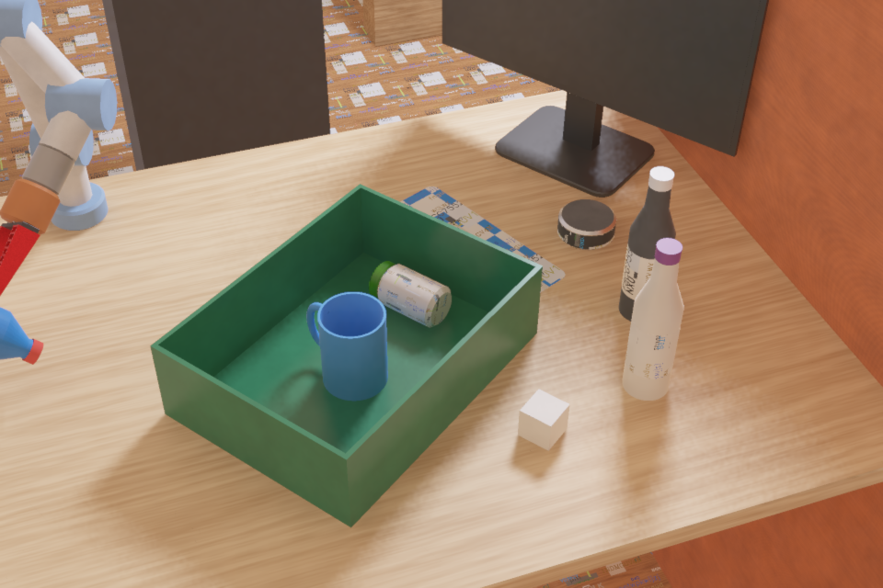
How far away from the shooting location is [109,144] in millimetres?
3484

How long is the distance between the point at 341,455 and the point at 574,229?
0.59 m

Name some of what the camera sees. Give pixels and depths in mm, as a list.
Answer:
- bottle (655, 327): 1437 mm

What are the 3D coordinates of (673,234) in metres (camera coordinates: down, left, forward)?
(-0.077, -0.301, 1.545)

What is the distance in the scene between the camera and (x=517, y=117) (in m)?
2.01

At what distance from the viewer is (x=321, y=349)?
1488mm

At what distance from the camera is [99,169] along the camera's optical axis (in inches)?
133.56

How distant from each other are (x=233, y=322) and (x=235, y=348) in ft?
0.15

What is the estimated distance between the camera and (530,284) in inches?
59.93

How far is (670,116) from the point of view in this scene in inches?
69.63

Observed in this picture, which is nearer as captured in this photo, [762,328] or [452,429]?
[452,429]

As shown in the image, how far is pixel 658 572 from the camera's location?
93.96 inches

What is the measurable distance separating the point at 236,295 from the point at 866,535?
0.92 metres

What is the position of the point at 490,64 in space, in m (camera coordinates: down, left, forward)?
(-0.738, -0.158, 3.834)

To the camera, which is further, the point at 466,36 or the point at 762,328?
the point at 466,36

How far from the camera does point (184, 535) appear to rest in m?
1.36

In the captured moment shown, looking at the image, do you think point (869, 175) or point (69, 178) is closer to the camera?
point (869, 175)

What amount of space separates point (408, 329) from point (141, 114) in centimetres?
118.0
